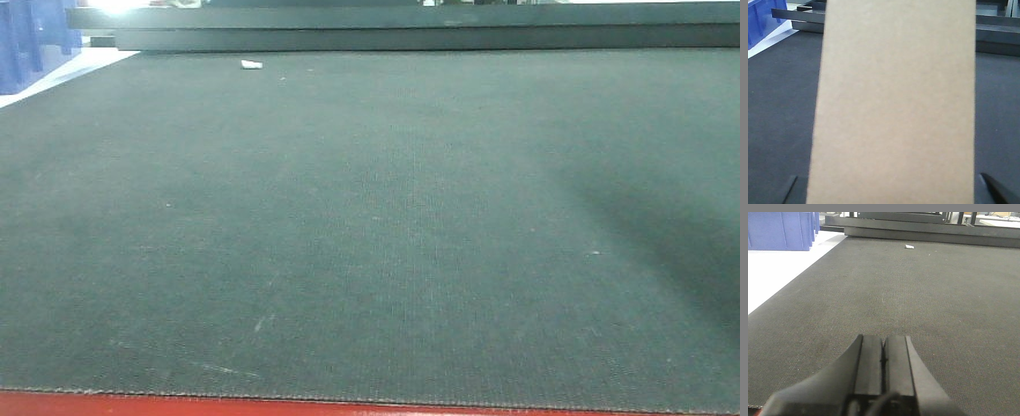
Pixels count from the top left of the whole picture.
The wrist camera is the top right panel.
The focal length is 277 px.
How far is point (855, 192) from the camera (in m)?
0.086
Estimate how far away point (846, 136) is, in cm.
8.9
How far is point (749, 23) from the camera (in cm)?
103.8
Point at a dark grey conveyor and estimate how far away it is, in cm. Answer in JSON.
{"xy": [756, 116], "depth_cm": 71.1}
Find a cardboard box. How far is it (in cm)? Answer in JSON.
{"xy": [890, 132], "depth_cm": 8.9}
